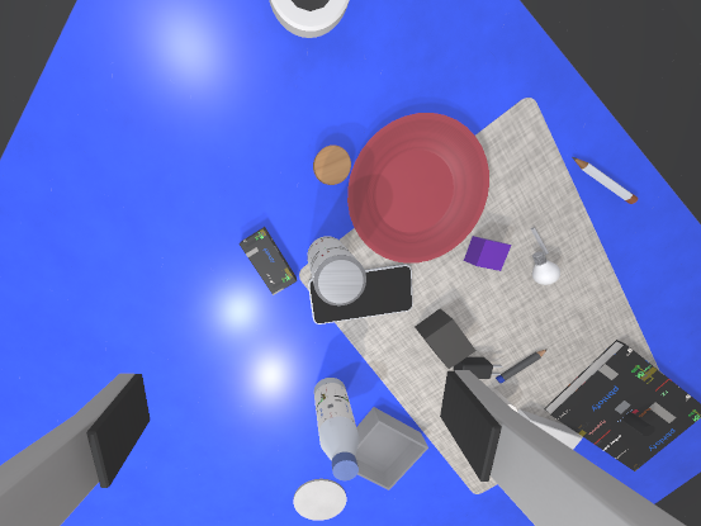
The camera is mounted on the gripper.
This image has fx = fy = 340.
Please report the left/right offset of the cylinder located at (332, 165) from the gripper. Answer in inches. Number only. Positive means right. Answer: +1.8
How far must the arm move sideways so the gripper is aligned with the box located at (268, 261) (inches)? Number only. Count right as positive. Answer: -1.4
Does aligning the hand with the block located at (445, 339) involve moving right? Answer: Yes.
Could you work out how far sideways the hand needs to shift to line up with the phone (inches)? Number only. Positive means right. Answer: +4.5
